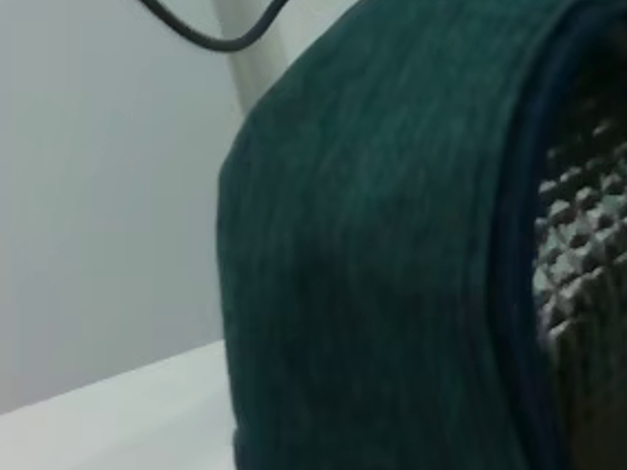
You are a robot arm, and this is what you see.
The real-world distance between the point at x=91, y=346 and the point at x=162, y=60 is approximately 0.29 m.
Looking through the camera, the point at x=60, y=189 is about 1.23 m away.
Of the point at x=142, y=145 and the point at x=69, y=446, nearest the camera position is the point at x=69, y=446.
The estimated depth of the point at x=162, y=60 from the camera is 1.19 m.
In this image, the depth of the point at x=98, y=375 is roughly 1.28 m.
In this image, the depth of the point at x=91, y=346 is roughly 1.27 m.
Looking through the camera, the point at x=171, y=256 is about 1.25 m away.
